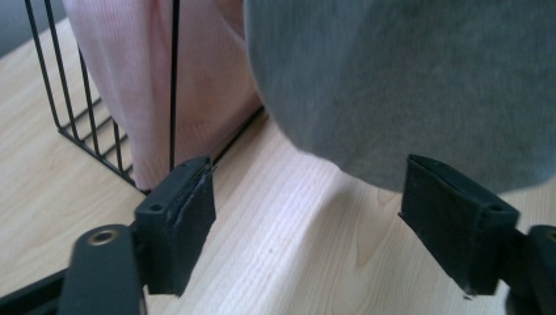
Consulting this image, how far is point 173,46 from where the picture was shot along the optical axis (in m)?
0.163

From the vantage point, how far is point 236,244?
0.228 metres

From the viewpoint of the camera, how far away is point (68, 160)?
0.270 m

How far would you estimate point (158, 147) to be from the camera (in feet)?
0.681

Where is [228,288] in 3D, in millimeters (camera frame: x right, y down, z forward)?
(-37, 97, 212)

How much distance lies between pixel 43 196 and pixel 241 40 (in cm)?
22.3

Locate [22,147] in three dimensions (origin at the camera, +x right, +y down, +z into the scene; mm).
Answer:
(-253, -10, 280)

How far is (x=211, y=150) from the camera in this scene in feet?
0.886

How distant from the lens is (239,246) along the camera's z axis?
227 mm

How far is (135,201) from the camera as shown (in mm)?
248

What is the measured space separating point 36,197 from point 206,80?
19.3cm

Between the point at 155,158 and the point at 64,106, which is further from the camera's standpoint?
the point at 64,106

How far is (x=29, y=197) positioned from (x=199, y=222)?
254mm

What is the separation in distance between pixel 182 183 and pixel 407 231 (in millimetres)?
204

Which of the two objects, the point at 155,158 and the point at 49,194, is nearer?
the point at 155,158

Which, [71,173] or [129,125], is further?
[71,173]

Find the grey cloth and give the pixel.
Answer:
(405, 79)

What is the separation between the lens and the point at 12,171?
266 millimetres
